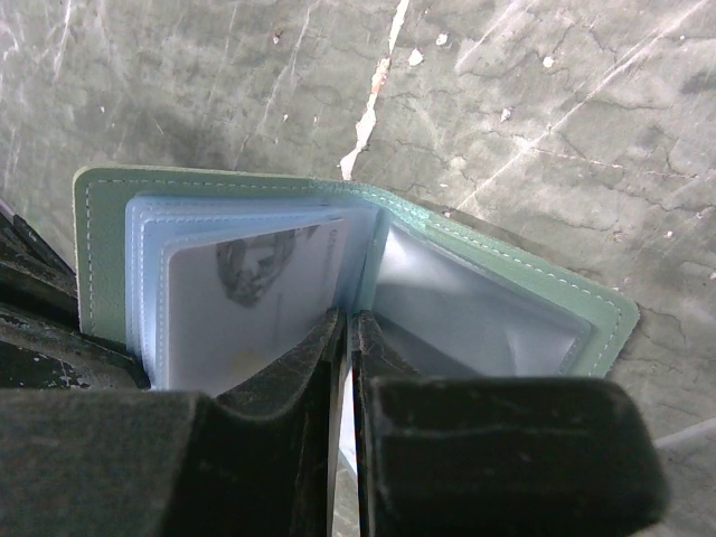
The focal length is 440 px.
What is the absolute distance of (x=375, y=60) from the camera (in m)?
0.129

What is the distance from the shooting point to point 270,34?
0.148 metres

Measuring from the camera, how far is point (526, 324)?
0.120 metres

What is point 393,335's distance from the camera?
14.5 cm

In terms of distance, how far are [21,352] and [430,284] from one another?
0.361 ft

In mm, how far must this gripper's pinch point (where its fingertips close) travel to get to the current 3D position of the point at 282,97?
79

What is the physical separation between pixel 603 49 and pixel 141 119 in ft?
0.620

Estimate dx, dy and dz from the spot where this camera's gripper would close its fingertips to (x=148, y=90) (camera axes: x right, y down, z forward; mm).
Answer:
(-94, -95, 44)

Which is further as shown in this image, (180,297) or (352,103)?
(352,103)

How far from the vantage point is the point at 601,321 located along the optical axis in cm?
11.0

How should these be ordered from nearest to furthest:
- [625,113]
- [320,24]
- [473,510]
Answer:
[473,510]
[625,113]
[320,24]

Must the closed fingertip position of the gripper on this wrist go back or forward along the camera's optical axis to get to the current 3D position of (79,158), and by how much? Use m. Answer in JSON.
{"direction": "forward", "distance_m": 0.093}

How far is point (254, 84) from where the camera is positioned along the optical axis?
6.20 inches

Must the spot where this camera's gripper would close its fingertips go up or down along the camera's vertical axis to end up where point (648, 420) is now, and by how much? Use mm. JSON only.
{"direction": "down", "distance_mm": 22}

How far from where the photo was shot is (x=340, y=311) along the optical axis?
0.467 feet

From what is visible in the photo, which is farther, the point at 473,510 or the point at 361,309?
the point at 361,309

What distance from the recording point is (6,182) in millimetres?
313

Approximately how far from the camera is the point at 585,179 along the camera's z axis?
10.5cm

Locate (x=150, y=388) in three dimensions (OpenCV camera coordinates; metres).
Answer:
(-0.060, 0.034, 0.122)

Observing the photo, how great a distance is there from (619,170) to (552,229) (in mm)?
20

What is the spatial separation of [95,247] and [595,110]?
123 mm

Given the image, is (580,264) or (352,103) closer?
(580,264)

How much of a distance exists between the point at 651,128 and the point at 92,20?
0.236 m

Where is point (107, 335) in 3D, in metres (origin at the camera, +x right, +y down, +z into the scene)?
(-0.070, 0.019, 0.119)

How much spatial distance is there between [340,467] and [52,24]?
262 mm

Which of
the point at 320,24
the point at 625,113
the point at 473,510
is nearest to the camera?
the point at 473,510

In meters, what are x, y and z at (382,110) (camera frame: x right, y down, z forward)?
(0.005, -0.046, 0.131)
